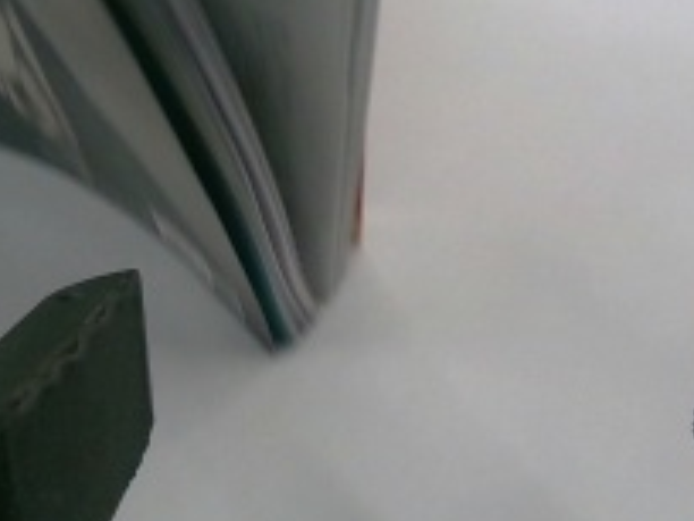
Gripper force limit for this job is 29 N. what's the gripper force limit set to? The gripper force limit is 29 N.
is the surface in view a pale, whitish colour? yes, it's whitish
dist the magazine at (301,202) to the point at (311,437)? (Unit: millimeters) 62 millimetres
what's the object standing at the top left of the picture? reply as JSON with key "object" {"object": "magazine or thin paperback book"}
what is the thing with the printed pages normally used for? It's normally used for reading.
